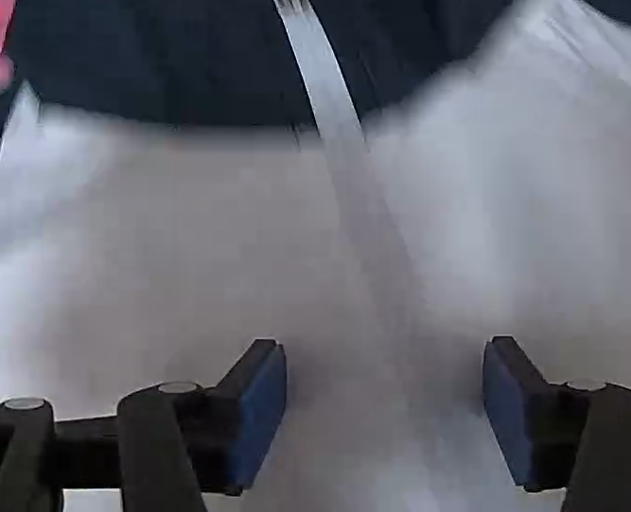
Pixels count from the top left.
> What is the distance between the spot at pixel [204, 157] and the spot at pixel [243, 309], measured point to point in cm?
5.7 centimetres
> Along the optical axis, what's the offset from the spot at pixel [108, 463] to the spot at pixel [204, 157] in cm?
12.3 centimetres
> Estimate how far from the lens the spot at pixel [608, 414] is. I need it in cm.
8.9 centimetres
